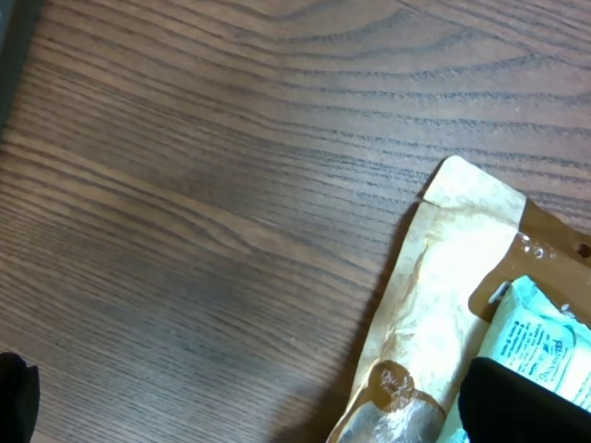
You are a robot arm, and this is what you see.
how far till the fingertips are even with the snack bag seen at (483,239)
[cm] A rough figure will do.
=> 11 centimeters.
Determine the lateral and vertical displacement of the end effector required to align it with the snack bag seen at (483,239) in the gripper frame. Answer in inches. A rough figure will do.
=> 5 inches to the right, 1 inch down.
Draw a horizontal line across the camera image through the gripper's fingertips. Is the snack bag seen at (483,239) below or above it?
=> In the camera image, the snack bag seen at (483,239) is above the gripper's fingertips.
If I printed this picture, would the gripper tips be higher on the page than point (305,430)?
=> Yes.
